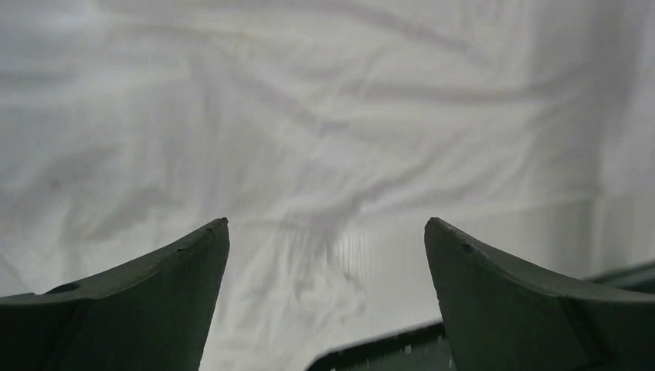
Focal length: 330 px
Query: Need to know the nearer one: the spot at pixel (617, 123) or the spot at pixel (324, 279).
Result: the spot at pixel (324, 279)
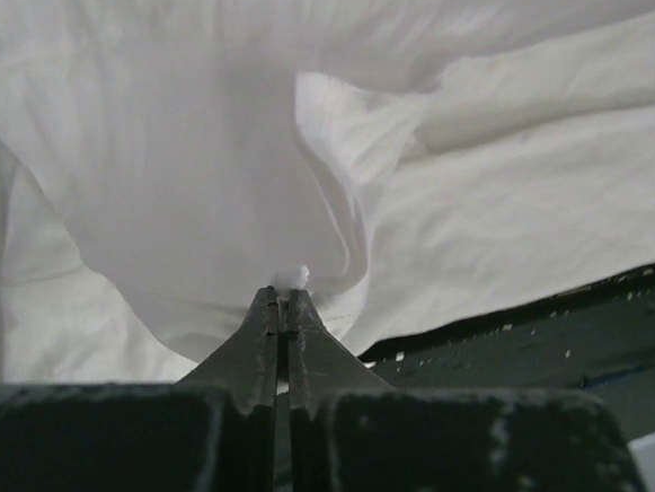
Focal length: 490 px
Query: Need to know the nearer one: the spot at pixel (448, 322) or the spot at pixel (230, 264).
Result: the spot at pixel (230, 264)
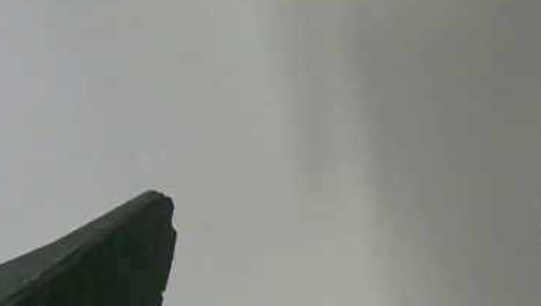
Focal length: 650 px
Query: Need to know the nearer one: the spot at pixel (391, 199) or the spot at pixel (207, 100).
Result: the spot at pixel (391, 199)
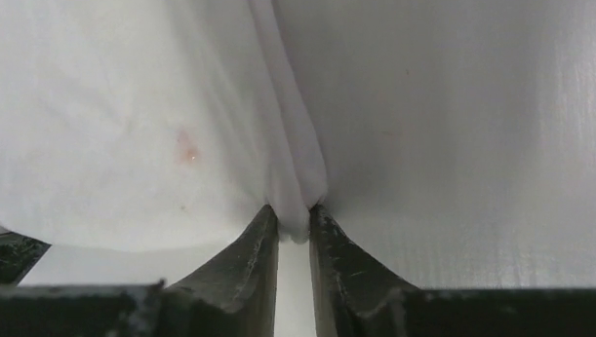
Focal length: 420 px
Query: Need to know the nearer one: the spot at pixel (78, 259) or the spot at pixel (421, 165).
Result: the spot at pixel (421, 165)
